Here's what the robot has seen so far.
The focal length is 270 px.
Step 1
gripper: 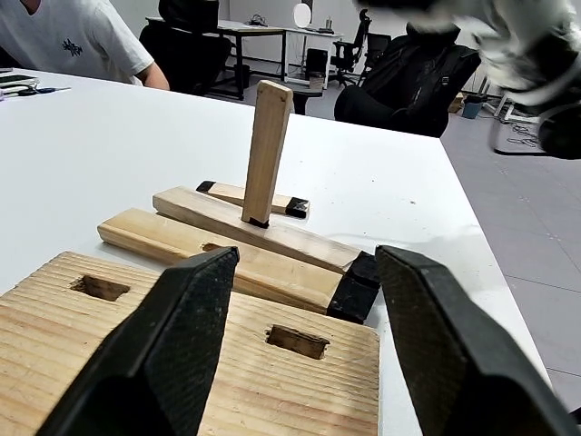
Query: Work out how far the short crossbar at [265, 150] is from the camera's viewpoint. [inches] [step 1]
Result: 8.6 inches or so.
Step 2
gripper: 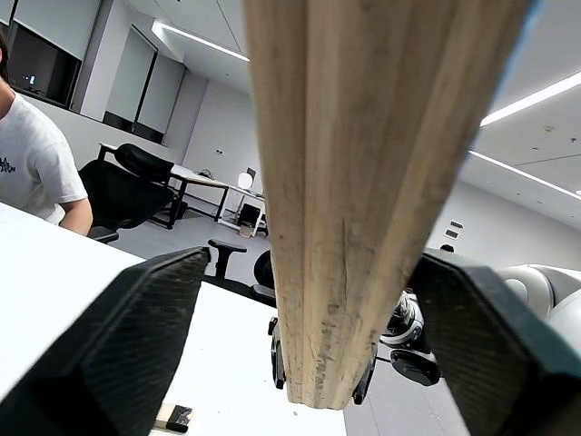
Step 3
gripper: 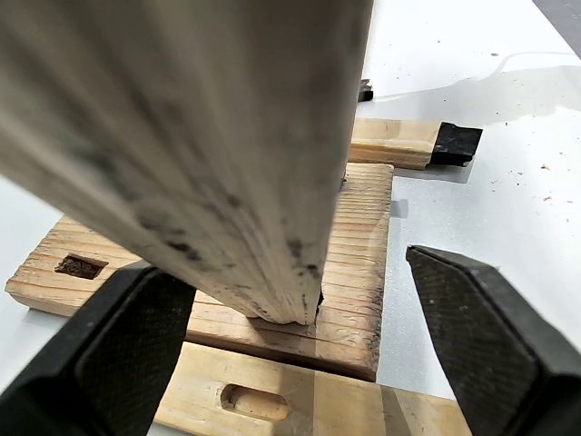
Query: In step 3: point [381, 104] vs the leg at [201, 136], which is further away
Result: Point [381, 104] is more distant.
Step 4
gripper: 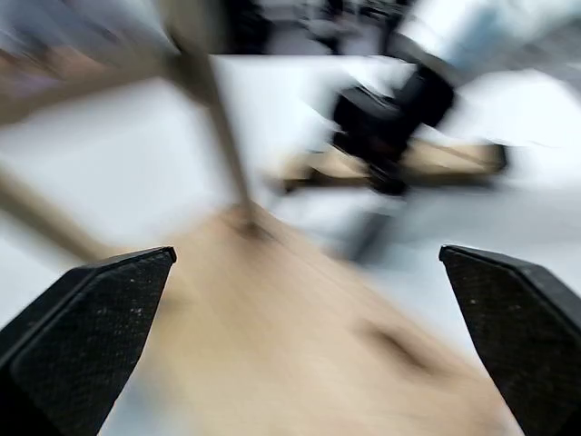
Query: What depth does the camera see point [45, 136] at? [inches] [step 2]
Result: I'd estimate 32.7 inches.
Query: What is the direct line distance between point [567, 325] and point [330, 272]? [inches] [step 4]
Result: That's roughly 5.4 inches.
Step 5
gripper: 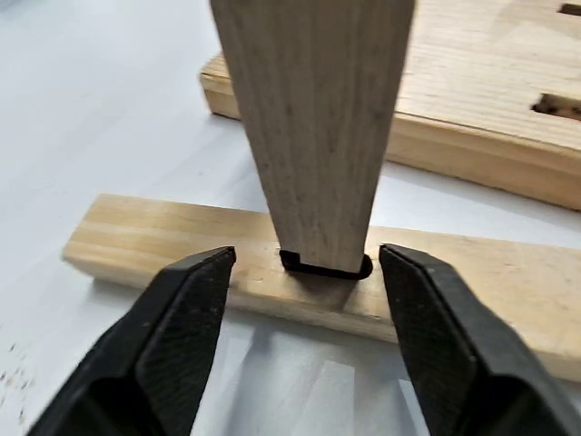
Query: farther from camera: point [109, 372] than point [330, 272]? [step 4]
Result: No
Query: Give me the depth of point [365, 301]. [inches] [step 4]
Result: It's 6.7 inches away.
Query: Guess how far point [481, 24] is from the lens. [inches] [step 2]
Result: It's 1.3 inches away.
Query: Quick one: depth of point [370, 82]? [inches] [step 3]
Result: Roughly 12.1 inches from the viewpoint.
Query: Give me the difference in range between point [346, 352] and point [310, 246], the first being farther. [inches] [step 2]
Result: by 1.3 inches
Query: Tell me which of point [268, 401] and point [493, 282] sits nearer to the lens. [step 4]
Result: Point [493, 282] is in front.
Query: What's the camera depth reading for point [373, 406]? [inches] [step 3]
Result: Roughly 4.2 inches from the viewpoint.
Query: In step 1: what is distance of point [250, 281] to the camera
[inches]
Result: About 8.5 inches from the camera.
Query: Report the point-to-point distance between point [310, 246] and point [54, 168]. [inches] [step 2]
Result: I'd say 43.3 inches.
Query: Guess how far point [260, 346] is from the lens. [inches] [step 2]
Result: Looks like 20.6 inches.
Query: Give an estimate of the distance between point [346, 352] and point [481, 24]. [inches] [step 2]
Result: About 3.8 inches.
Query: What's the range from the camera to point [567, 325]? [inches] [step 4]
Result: About 2.1 inches from the camera.
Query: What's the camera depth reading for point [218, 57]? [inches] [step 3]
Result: Roughly 1.1 inches.
